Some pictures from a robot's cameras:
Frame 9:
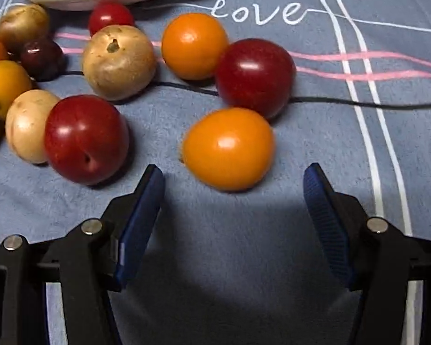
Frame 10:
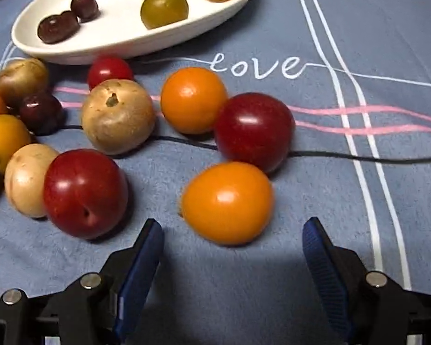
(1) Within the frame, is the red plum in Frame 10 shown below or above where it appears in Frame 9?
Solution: below
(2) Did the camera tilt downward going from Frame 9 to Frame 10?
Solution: no
